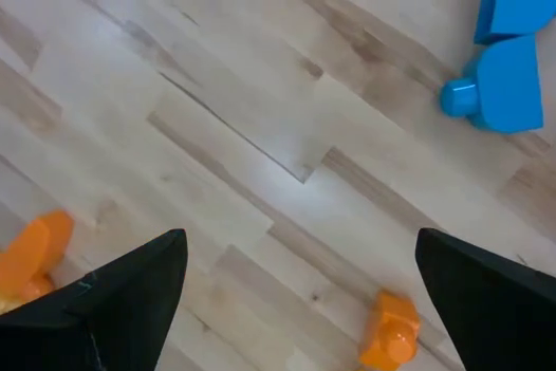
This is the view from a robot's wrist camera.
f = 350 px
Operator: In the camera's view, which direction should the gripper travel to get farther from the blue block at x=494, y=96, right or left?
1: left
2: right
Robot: 1
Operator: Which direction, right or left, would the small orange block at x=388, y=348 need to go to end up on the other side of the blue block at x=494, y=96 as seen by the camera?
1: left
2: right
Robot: 2
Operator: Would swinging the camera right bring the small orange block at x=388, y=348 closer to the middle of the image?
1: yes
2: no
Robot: 1
